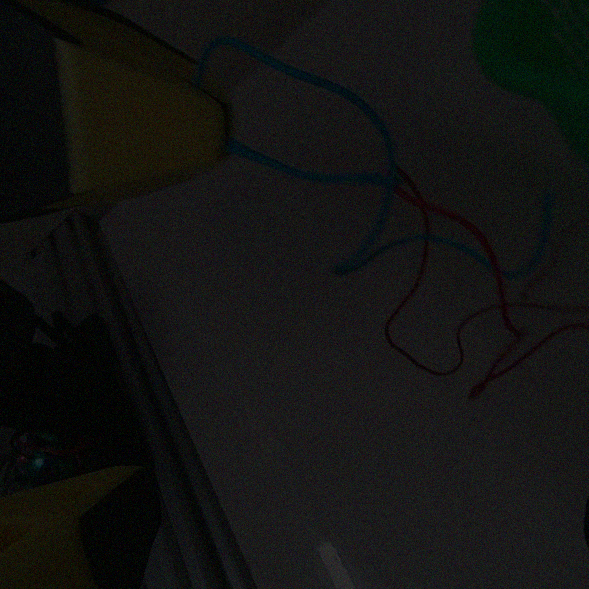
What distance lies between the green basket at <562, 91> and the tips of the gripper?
19 centimetres, roughly.

